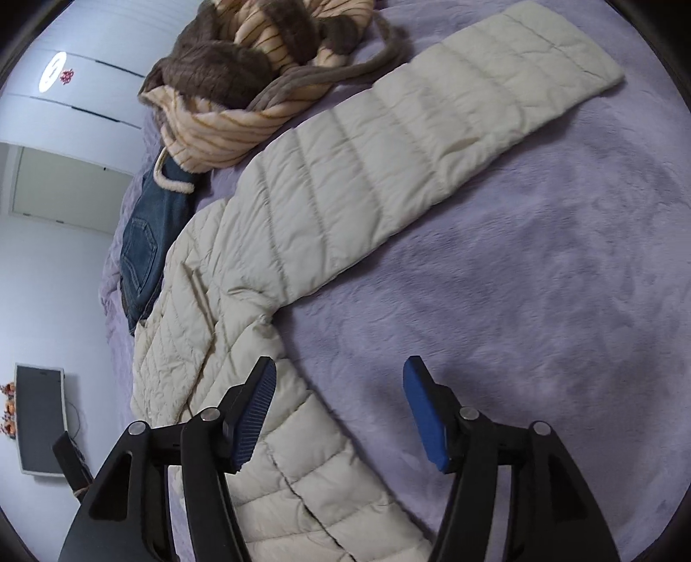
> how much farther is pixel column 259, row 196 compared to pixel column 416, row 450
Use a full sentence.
With pixel column 416, row 450 set to zero depth, pixel column 259, row 196 sits at 3 inches.
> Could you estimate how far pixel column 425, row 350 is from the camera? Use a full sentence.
The z-distance from the camera to pixel column 425, row 350 is 6 inches.
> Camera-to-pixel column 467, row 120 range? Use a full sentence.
The picture puts pixel column 467, row 120 at a depth of 5 inches.
